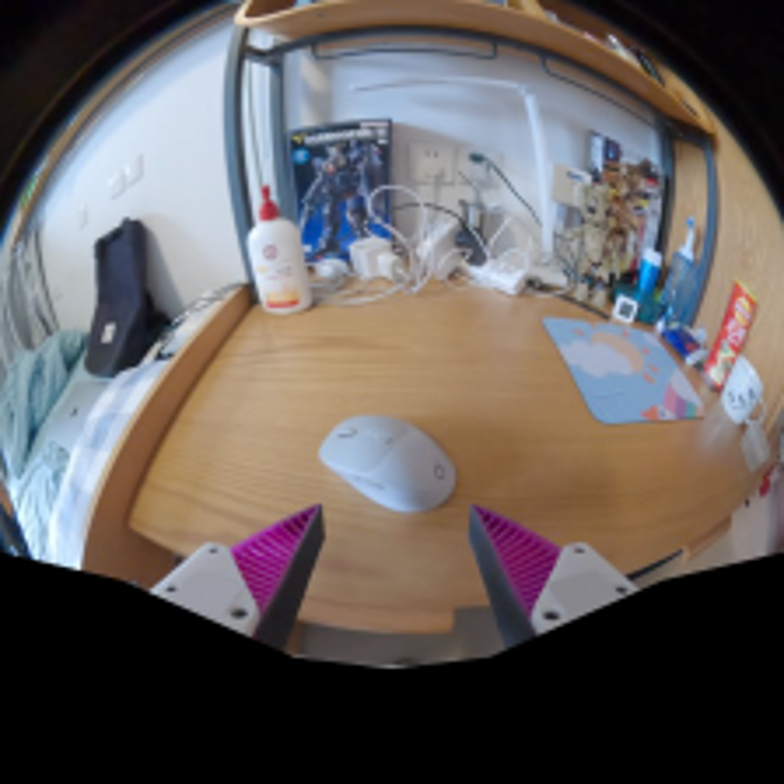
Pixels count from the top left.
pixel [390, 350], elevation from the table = 0.0 inches.
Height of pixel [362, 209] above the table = 4.7 inches.
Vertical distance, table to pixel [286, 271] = 2.9 inches.
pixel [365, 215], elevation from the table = 4.2 inches.
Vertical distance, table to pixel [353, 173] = 7.7 inches.
